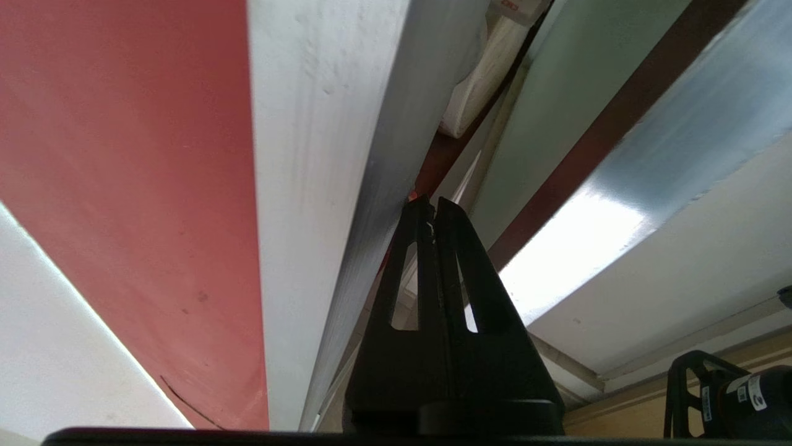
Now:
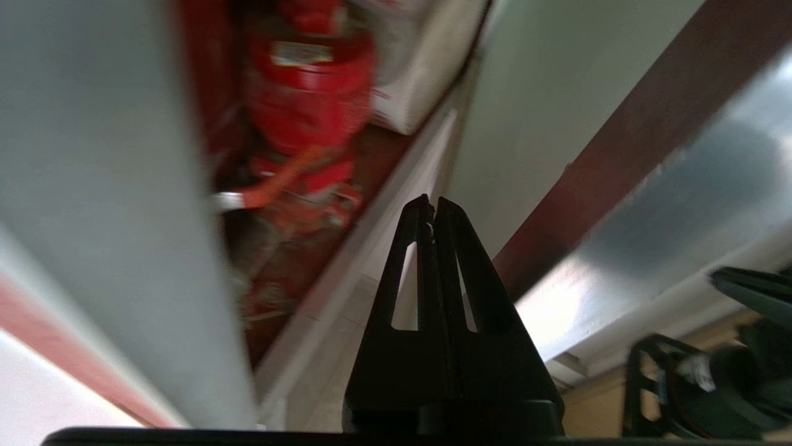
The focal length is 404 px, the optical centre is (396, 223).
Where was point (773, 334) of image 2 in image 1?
out of view
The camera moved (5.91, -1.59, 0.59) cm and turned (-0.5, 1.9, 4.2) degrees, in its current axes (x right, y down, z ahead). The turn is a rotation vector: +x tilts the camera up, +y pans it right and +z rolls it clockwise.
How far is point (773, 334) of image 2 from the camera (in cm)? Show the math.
In image 1: out of view, so can't triangulate
Depth ≈ 35.1 cm
